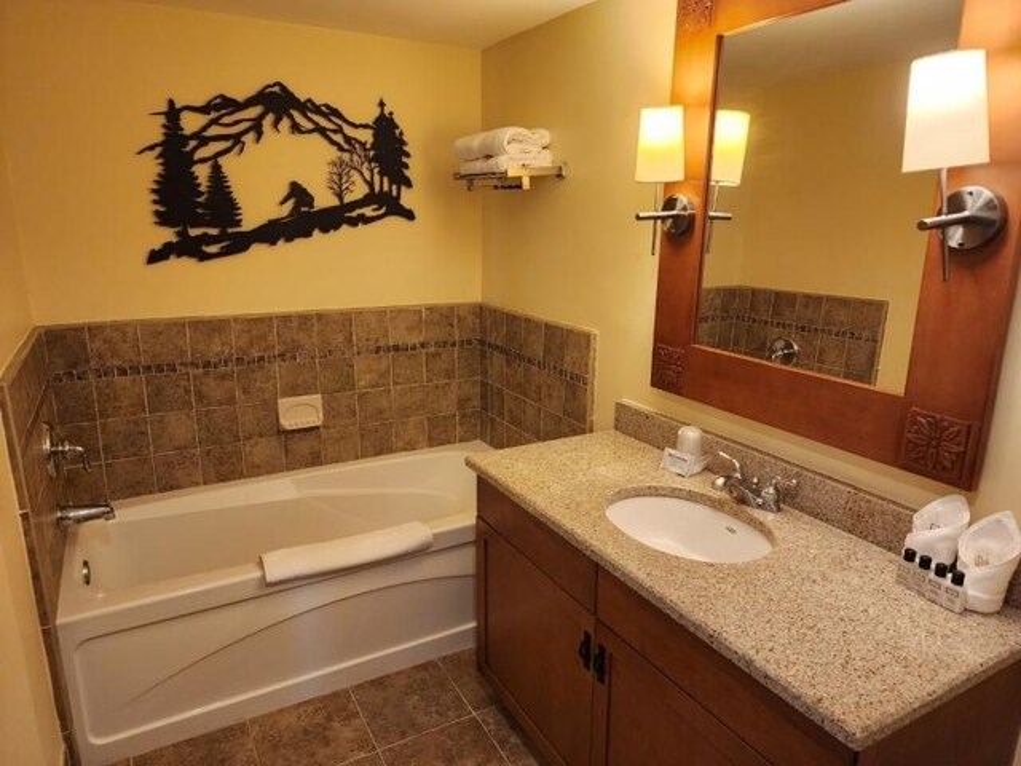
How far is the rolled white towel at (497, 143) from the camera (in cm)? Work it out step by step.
Endpoints: (453, 148), (551, 135)
Actual span ≈ 36.3 cm
Apparent span = √((551 − 453)² + (148 − 135)²) = 99 px
Focal length ≈ 660 px
Depth = focal length × actual span ÷ apparent span = 660 × 36.3 ÷ 99 = 242.0 cm
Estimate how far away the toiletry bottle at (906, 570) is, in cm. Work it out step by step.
Endpoints: (911, 548), (904, 586)
Actual span ≈ 7.7 cm
Apparent span = √((911 − 904)² + (586 − 548)²) = 39 px
Depth = focal length × actual span ÷ apparent span = 660 × 7.7 ÷ 39 = 130.3 cm
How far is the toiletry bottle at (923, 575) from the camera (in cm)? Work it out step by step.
Endpoints: (928, 555), (919, 593)
Actual span ≈ 7.6 cm
Apparent span = √((928 − 919)² + (593 − 555)²) = 39 px
Depth = focal length × actual span ÷ apparent span = 660 × 7.6 ÷ 39 = 128.6 cm
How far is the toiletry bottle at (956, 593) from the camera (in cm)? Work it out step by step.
Endpoints: (955, 567), (956, 613)
Actual span ≈ 8.5 cm
Apparent span = √((956 − 955)² + (613 − 567)²) = 46 px
Depth = focal length × actual span ÷ apparent span = 660 × 8.5 ÷ 46 = 122.0 cm
